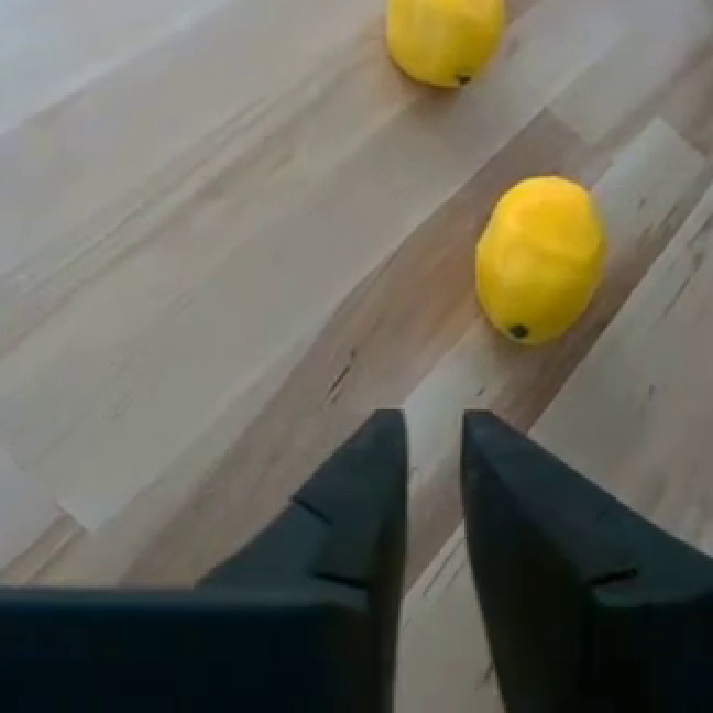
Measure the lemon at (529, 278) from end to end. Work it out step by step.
True size ≈ 6.3 cm
Edge pixels: (503, 331), (576, 185)
Size in the image = √((576 − 503)² + (331 − 185)²) = 163 px
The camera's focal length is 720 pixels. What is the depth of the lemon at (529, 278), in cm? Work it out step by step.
Distance from the camera = focal length × true size ÷ size in the image = 720 × 6.3 ÷ 163 = 27.8 cm
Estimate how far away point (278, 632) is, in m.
0.04
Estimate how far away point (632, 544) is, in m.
0.07
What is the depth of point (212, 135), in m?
0.29
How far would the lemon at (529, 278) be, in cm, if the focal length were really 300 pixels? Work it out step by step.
Distance from the camera = focal length × true size ÷ size in the image = 300 × 6.3 ÷ 163 = 11.6 cm
